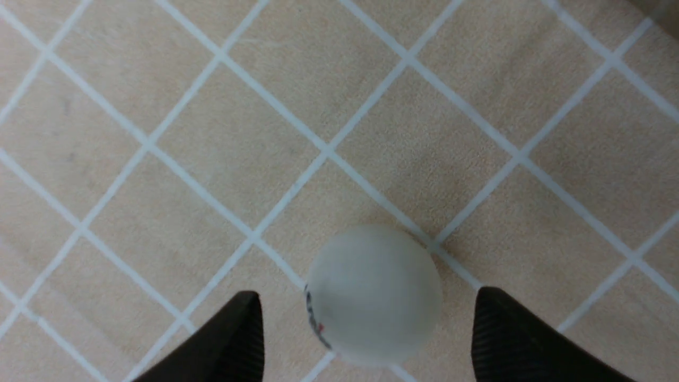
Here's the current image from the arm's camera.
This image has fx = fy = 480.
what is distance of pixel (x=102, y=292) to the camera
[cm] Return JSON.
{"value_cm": 17.3}
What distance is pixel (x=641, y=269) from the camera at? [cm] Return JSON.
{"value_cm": 15.2}
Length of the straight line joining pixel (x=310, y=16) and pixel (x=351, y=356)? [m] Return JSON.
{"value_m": 0.105}
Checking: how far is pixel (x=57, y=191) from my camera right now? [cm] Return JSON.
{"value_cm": 17.1}
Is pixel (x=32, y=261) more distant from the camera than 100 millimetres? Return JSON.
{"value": true}
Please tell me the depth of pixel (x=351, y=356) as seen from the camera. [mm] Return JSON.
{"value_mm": 130}
